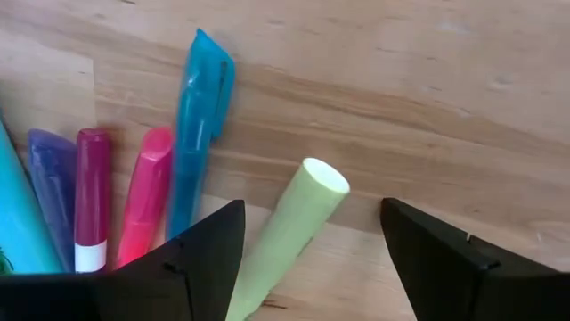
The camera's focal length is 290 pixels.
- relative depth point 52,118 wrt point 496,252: 5 cm
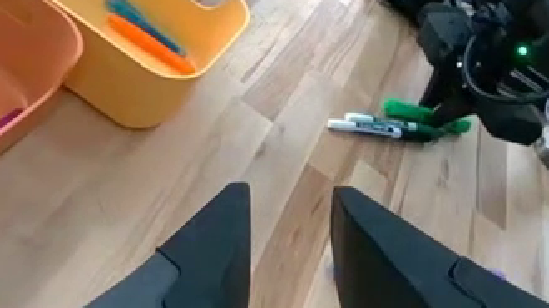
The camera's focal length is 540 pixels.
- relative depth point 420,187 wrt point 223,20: 9 cm
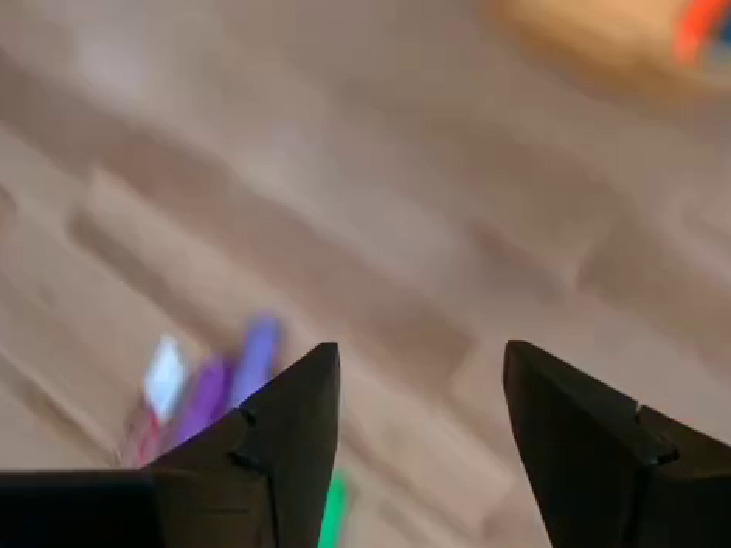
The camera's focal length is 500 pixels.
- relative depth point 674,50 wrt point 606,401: 13 cm
